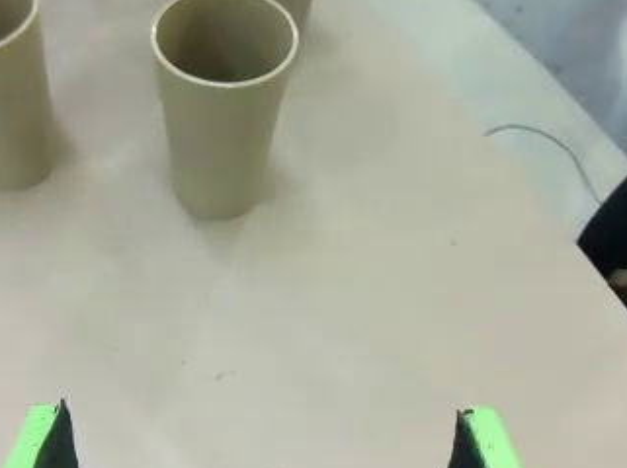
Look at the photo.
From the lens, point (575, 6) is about 2204 millimeters away.
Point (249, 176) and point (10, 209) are 189 millimeters apart.
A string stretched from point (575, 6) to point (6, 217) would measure 2188 millimeters.
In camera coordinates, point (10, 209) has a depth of 500 millimeters.
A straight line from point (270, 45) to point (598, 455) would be 370 millimeters long.
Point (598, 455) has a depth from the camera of 471 millimeters.
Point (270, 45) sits 437 millimeters from the camera.
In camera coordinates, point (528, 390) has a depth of 489 millimeters.
